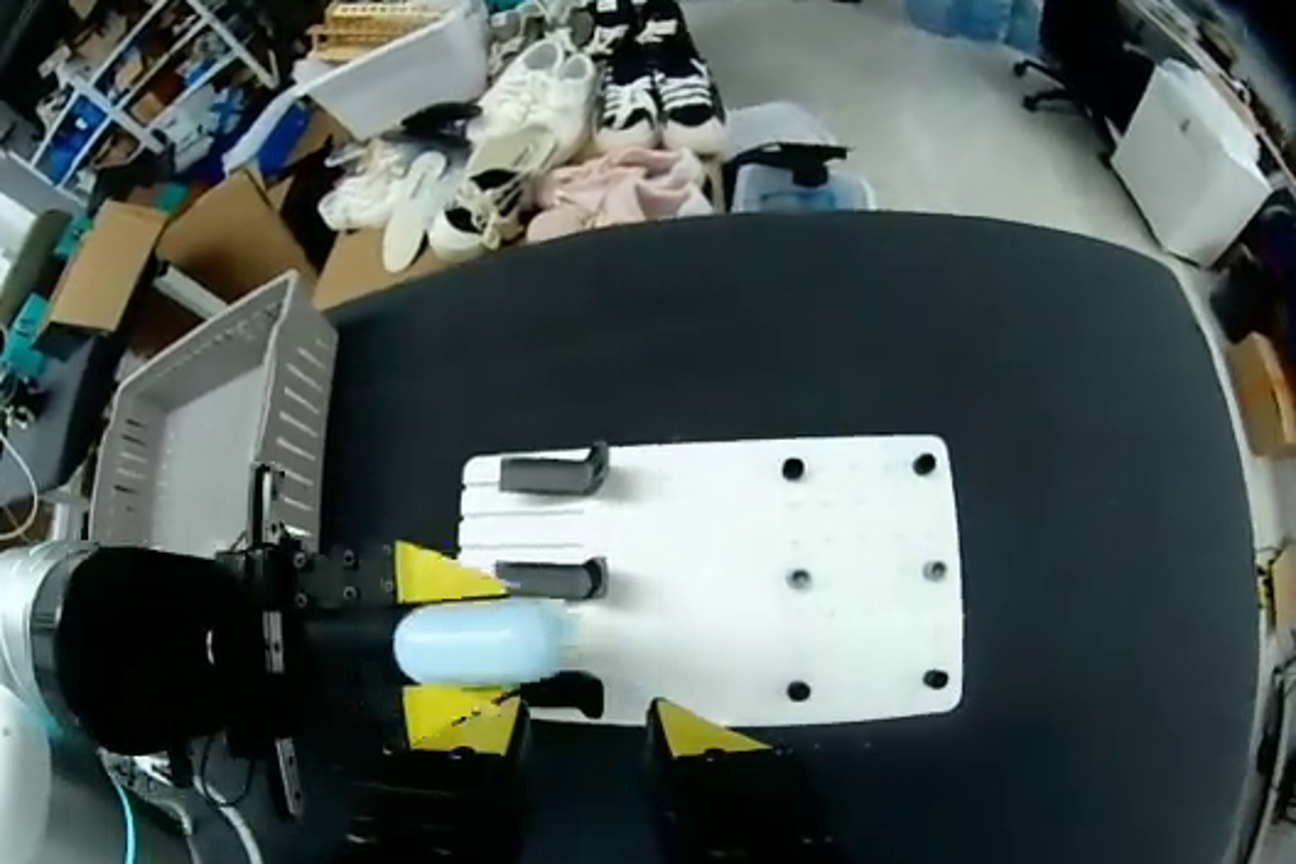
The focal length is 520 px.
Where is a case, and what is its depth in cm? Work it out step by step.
Position in the image: (487, 641)
Opposite edges: (482, 602), (482, 686)
Size in pixels = 686 − 602 = 84 px
True size ≈ 2.2 cm
Depth = focal length × true size ÷ size in pixels = 520 × 2.2 ÷ 84 = 13.6 cm
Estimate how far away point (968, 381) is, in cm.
26.2
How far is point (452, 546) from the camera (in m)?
0.33
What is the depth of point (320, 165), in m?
1.36
